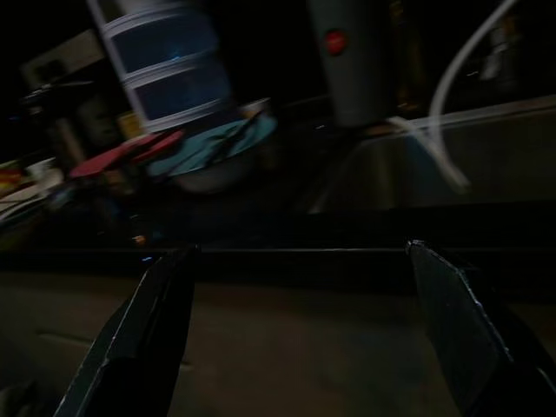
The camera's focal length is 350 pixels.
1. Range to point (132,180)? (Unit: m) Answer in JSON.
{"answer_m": 0.596}
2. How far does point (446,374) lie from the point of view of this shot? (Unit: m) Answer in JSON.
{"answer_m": 0.088}
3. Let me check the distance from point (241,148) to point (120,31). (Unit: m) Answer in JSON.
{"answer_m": 0.434}
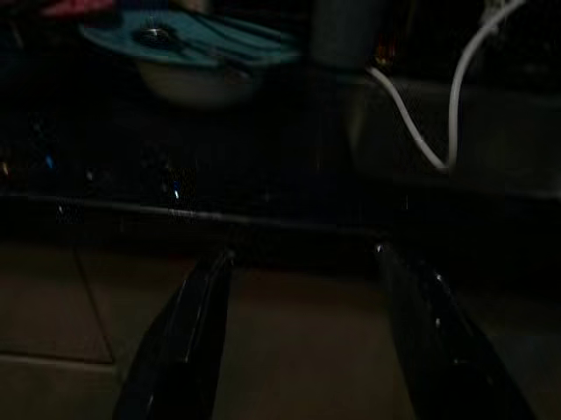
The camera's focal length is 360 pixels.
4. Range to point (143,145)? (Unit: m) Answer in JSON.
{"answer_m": 0.309}
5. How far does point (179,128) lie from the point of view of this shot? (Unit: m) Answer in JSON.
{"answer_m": 0.343}
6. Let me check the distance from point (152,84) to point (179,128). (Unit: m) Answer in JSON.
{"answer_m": 0.066}
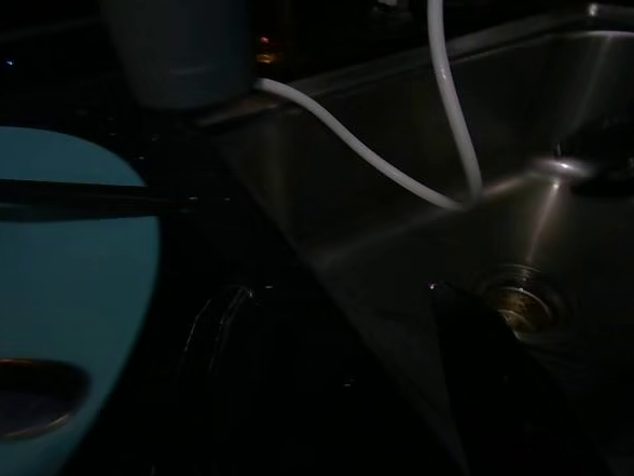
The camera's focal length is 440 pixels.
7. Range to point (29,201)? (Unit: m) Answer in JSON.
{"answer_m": 0.141}
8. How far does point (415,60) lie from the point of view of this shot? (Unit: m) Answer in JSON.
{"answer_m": 0.469}
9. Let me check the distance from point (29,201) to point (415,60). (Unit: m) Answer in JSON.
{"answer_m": 0.423}
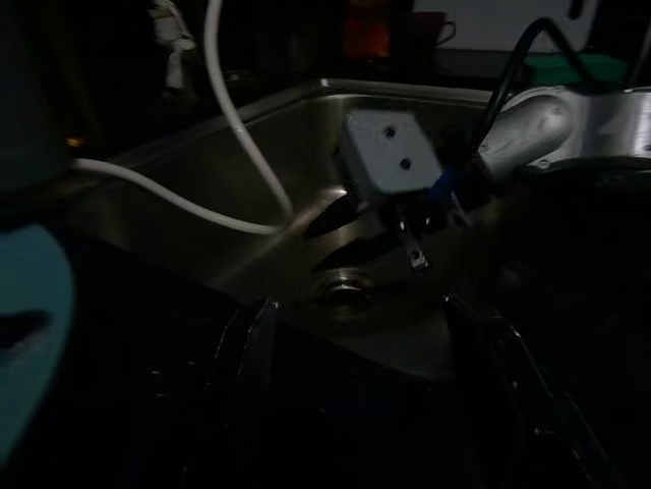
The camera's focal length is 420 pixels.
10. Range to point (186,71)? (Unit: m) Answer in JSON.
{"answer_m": 0.513}
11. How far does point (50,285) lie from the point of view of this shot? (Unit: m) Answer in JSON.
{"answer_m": 0.144}
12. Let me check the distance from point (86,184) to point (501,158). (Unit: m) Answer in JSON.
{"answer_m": 0.373}
